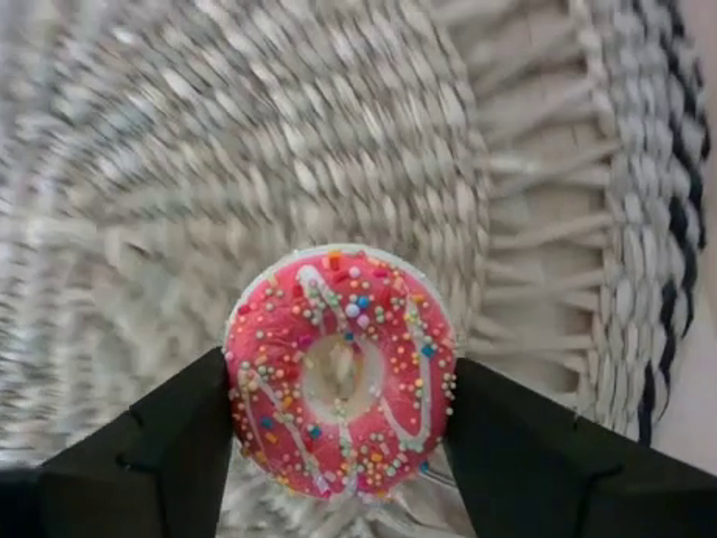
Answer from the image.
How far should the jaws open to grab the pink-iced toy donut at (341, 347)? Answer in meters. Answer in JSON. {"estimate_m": 0.041}
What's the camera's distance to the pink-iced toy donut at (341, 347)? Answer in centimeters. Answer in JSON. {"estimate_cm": 9.4}
